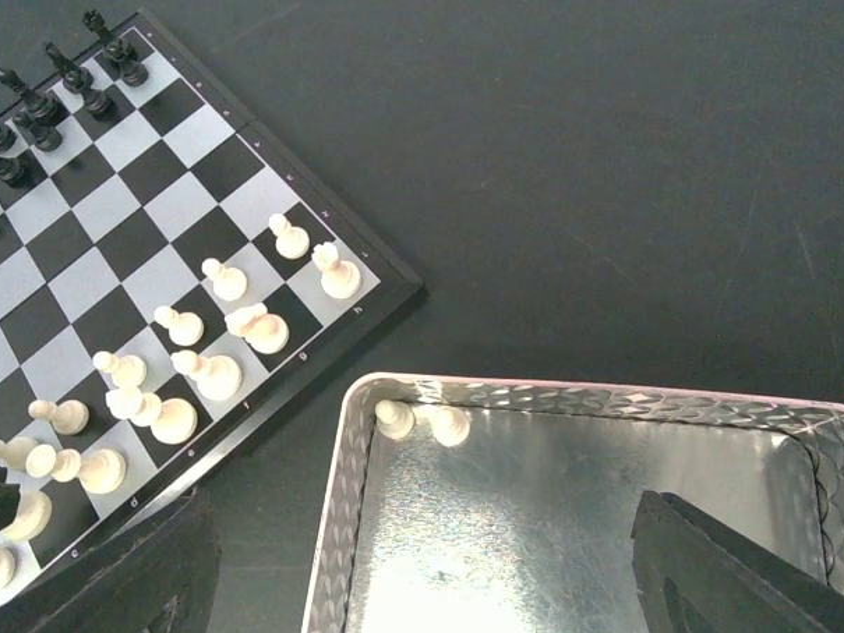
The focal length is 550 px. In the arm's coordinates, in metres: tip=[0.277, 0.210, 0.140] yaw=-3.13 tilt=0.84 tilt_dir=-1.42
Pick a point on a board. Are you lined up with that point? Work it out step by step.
Board: pixel (155, 187)
Spot straight below the gripper: (475, 542)
Gap right in the image ≈ -0.162 m
Gap up in the image ≈ 0.178 m
Image right, in the arm's axes = (cos(yaw), sin(yaw)) = (cos(-3.13), sin(-3.13)) = (-1.000, -0.012)
Image up, in the arm's axes = (-sin(yaw), cos(yaw)) = (0.012, -1.000)
Move = gap right × image right + gap up × image up = -0.162 × (-1.000, -0.012) + 0.178 × (0.012, -1.000) = (0.164, -0.176) m
Goal = tip + move = (0.277, 0.210) + (0.164, -0.176) = (0.441, 0.034) m
Length of the move = √(0.164² + (-0.176)²) = 0.241 m
Lined up (within 0.02 m)? 0.241 ≥ 0.02, so no
